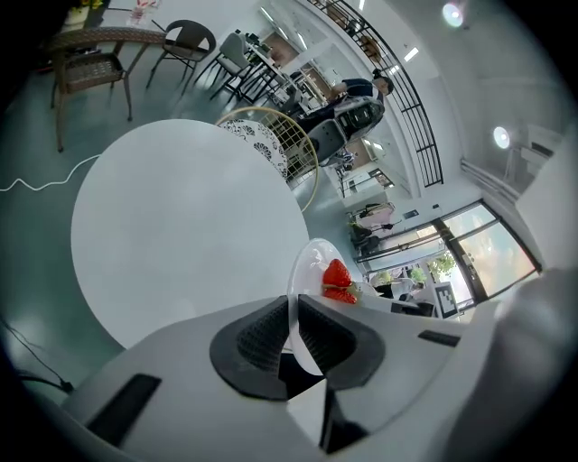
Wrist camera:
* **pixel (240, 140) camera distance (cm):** 32.8
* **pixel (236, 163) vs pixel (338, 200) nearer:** pixel (236, 163)
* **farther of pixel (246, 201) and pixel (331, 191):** pixel (331, 191)
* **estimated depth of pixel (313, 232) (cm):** 204.5
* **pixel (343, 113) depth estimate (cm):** 90.3
